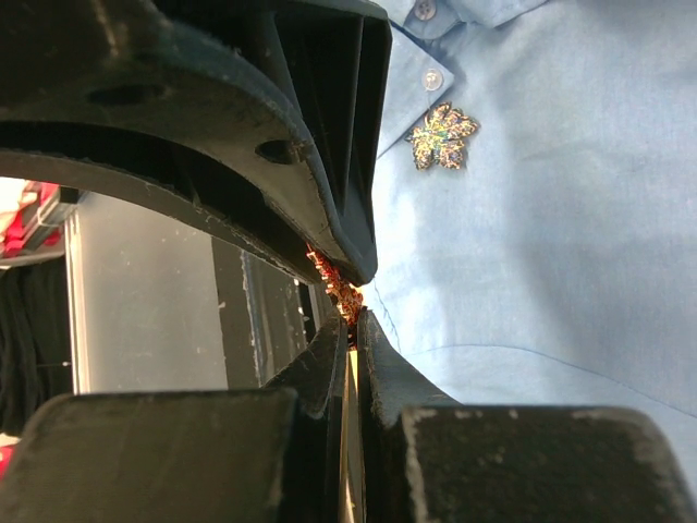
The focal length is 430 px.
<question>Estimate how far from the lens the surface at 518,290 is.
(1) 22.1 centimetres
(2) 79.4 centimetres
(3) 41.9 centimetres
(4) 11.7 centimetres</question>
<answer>(1)</answer>
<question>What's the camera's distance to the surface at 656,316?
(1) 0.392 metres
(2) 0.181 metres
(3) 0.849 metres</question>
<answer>(2)</answer>
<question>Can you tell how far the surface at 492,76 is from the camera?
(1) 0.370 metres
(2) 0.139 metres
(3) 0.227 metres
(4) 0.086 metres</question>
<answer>(3)</answer>
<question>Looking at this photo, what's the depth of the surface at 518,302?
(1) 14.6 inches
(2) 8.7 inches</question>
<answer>(2)</answer>
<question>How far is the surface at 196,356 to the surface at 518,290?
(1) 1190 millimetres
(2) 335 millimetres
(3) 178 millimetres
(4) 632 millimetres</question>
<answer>(2)</answer>
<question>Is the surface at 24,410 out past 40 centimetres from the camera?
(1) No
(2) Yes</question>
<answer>(2)</answer>
